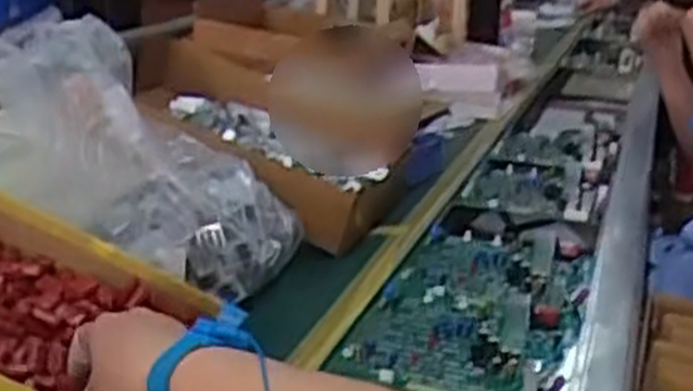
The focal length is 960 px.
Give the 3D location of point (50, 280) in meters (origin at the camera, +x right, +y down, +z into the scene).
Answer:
(-0.225, 0.065, 0.730)

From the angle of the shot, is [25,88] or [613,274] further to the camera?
[613,274]

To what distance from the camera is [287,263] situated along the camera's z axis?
0.954m

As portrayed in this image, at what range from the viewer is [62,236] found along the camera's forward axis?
749 millimetres

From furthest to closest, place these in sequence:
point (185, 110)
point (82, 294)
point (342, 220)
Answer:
point (185, 110)
point (342, 220)
point (82, 294)

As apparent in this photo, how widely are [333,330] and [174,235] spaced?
0.178 metres

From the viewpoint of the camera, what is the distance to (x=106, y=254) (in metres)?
0.751

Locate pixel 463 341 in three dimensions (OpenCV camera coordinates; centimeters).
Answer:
(10.4, 12.9, 84.6)

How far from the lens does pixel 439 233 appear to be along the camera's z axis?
3.763ft

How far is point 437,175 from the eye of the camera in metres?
1.355

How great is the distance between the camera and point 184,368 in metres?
0.542

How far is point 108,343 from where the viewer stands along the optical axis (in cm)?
58.8

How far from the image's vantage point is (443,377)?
30.84 inches

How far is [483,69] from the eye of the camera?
2.060 metres

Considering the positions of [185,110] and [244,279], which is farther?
[185,110]

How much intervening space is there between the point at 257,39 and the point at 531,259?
30.52 inches

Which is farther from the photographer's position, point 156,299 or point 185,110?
point 185,110

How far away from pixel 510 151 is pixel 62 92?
894 mm

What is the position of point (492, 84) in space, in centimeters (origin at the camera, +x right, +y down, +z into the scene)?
(30.3, -23.0, 198.3)

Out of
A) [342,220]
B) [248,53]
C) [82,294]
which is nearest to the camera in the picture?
[82,294]

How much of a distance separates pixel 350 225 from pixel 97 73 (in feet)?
1.156

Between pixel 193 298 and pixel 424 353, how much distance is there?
8.25 inches

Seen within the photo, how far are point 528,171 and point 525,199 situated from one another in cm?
16.4
